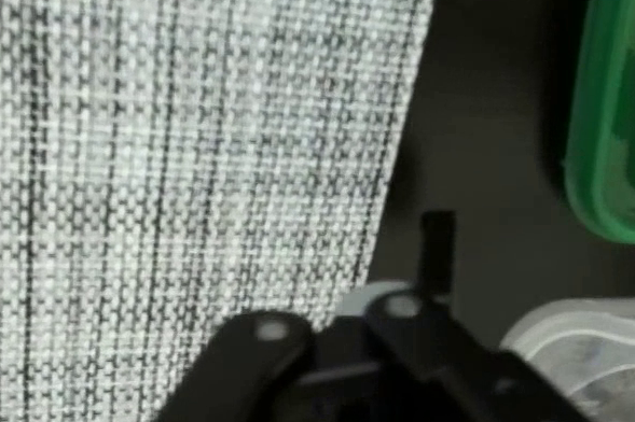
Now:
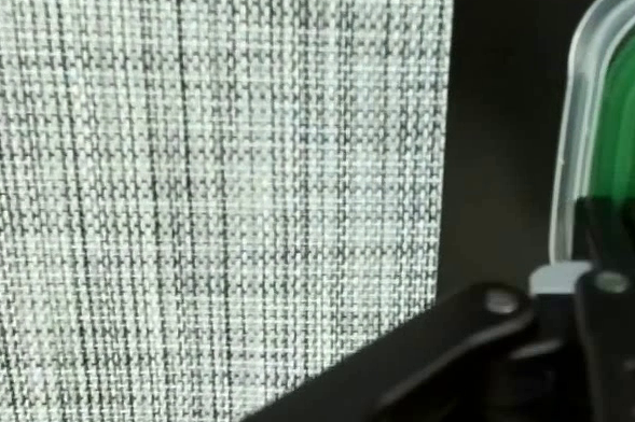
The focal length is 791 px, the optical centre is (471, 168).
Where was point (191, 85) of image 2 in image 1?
[29, 397]
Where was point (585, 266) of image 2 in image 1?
on the gripper
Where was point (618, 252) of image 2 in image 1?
on the gripper
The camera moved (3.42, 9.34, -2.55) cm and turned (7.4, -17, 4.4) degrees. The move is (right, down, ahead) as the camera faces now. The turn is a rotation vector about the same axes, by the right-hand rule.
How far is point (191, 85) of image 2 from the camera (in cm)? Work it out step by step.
Match in image 1: (29, 397)
Lens distortion: small
Without the rotation = (29, 397) rotated by (-7.4, 17, -4.4) degrees = (308, 505)
Parallax in y = 505 - 85 = 420 px
Pixels from centre = 505 - 168 = 337 px
Depth = (focal length × move down - pixels from centre × move ahead) / parallax = (791 × 9.34 - 337 × (-2.55)) / 420 = (7387.94 - (-859.35)) / 420 = 8247.29 / 420 = 19.6 cm
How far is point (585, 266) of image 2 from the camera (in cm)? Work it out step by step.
Match in image 1: it moves with the camera, so can't triangulate
Depth by eye ≈ 14.1 cm
